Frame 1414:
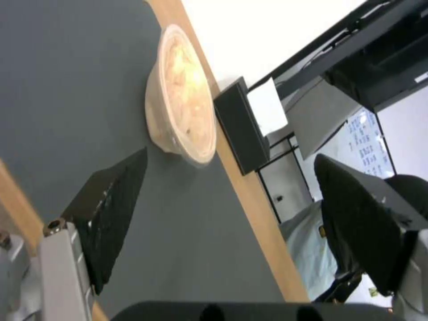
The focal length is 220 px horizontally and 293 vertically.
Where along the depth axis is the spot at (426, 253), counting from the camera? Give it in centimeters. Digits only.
6.8
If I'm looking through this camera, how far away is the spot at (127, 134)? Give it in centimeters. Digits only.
29.1
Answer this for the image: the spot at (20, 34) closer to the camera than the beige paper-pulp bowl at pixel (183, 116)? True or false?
True
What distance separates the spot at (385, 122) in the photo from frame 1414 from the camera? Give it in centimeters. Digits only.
249.4
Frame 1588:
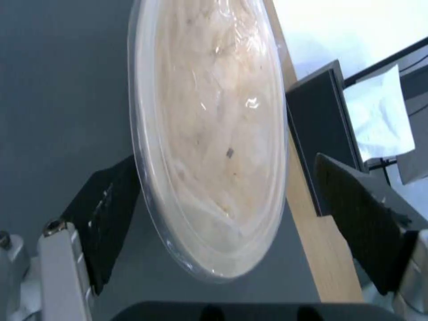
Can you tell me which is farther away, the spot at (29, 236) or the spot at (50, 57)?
spot at (50, 57)
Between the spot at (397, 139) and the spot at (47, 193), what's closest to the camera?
spot at (47, 193)
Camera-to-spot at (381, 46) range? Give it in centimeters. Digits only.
43.3
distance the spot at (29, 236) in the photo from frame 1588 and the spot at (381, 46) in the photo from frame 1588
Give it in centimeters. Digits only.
57.8
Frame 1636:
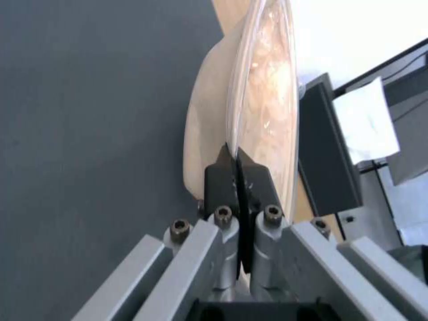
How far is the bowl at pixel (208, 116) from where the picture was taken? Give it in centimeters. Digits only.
16.8
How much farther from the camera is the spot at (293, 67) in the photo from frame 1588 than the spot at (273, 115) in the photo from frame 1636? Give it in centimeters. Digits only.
32.7
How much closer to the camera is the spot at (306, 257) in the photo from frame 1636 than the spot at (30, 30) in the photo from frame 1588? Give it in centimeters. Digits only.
4.9
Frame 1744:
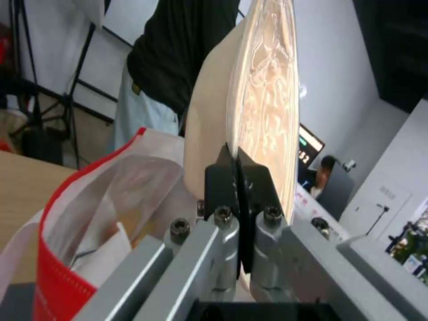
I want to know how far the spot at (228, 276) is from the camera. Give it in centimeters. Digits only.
9.5
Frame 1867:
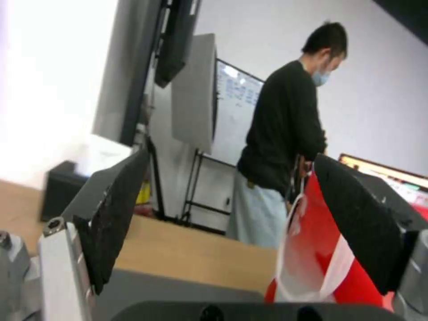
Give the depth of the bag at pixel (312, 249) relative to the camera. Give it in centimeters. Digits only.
36.5
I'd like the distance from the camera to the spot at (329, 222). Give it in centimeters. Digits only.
33.5
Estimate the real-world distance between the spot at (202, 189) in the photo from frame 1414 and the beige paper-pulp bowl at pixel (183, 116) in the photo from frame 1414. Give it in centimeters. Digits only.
11.0
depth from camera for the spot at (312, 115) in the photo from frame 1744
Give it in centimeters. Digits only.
423.0
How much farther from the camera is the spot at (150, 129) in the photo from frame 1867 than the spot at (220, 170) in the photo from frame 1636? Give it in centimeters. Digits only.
280.4
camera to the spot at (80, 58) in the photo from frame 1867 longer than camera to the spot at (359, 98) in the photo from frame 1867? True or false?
False
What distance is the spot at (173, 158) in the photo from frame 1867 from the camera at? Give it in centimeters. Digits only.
307.2
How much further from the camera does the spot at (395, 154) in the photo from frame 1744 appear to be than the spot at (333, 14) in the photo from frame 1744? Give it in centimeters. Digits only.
112.0
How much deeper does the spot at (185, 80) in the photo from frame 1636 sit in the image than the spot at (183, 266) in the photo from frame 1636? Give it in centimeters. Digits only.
16.9
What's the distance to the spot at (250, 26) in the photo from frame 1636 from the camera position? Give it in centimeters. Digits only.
14.4
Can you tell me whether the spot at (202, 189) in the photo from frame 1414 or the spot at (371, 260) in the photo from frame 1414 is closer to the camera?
spot at (371, 260) in the photo from frame 1414
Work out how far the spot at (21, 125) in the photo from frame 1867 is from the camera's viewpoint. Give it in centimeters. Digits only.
61.3
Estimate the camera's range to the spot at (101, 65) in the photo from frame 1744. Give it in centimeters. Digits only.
246.5
